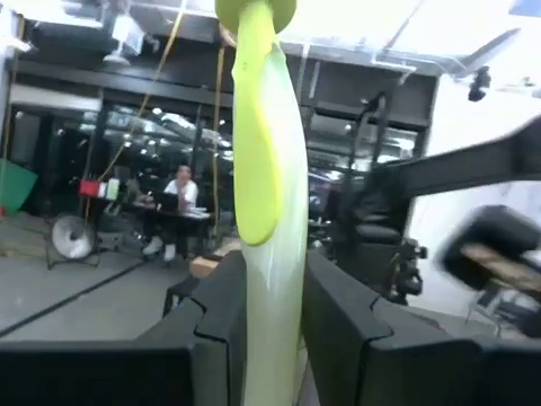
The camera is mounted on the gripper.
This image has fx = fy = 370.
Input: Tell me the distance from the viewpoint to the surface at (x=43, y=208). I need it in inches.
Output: 185 inches
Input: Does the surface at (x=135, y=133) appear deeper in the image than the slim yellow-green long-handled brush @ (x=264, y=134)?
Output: Yes
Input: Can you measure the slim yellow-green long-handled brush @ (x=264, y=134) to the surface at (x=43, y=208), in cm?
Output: 555 centimeters
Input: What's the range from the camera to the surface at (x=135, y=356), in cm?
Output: 3 centimeters
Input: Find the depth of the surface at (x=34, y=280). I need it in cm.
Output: 308 centimeters
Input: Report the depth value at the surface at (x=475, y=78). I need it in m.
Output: 4.28 meters
